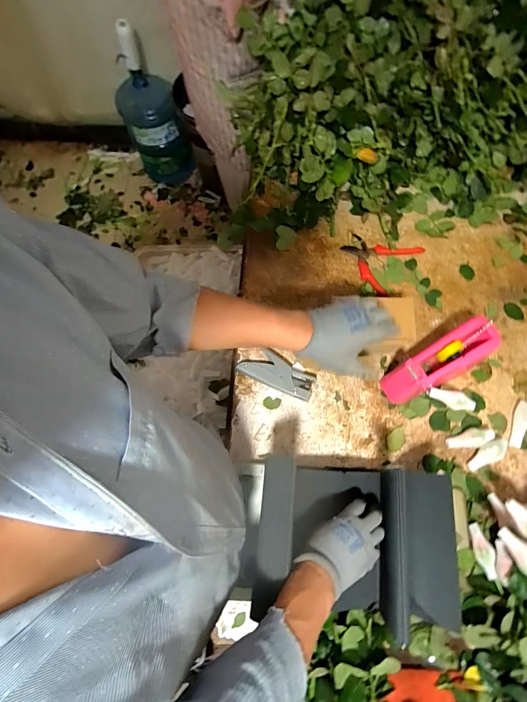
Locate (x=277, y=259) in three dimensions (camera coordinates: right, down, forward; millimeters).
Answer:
(37, -188, 760)

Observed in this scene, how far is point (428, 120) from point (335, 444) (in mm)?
720

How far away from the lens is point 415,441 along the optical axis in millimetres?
608

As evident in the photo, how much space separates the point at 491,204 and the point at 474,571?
30.67 inches

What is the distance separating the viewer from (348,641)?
45.6 centimetres

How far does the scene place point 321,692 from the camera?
0.447 m

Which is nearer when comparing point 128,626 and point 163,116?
point 128,626

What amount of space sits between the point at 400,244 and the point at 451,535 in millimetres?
589

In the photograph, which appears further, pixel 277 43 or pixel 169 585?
pixel 277 43

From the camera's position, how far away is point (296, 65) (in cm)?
75.2

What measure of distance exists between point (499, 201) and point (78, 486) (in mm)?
969

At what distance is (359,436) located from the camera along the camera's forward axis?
2.036ft

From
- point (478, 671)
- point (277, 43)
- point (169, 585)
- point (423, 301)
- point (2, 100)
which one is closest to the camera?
point (169, 585)

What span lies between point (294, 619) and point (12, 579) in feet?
0.952

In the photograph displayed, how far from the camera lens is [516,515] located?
1.459ft

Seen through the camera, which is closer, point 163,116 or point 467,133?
point 467,133

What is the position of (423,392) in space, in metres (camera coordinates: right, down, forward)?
(0.319, 0.086, 0.635)

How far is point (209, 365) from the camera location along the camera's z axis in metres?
1.129

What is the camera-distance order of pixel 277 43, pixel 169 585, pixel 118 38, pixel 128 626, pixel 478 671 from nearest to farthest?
pixel 128 626 → pixel 169 585 → pixel 478 671 → pixel 277 43 → pixel 118 38

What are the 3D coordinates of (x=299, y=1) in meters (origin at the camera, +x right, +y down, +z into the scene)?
(0.086, -0.729, 0.807)

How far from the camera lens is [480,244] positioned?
0.751 m

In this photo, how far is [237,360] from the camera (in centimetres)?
68.3

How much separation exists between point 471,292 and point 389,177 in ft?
1.019
